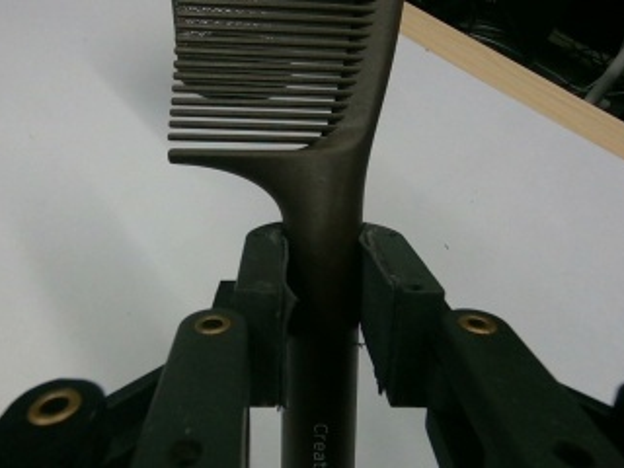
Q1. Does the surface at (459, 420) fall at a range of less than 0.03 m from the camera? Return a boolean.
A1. false

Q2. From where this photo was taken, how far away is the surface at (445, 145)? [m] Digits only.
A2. 0.283

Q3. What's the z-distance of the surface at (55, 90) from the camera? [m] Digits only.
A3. 0.269

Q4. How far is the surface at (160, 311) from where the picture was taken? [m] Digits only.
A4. 0.185

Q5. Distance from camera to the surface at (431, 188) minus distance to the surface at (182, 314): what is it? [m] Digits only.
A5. 0.071

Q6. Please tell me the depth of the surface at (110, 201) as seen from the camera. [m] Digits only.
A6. 0.219

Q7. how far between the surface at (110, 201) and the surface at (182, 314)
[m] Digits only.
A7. 0.080

